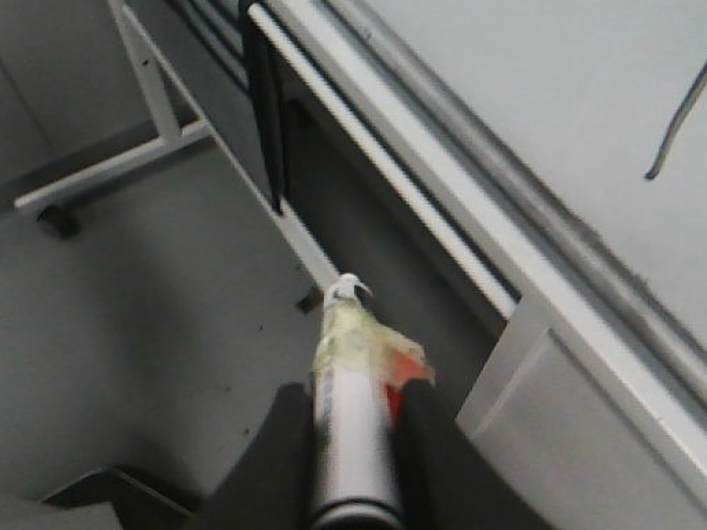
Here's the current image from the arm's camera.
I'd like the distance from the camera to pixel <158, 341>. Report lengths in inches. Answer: approx. 45.3 inches
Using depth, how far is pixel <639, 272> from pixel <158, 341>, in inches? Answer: approx. 39.8 inches
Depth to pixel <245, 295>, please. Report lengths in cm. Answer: approx. 119.2 centimeters
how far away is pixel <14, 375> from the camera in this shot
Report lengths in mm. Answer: approx. 1117 millimeters
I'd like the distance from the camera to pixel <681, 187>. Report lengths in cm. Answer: approx. 20.8 centimeters
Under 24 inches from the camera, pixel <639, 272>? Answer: yes
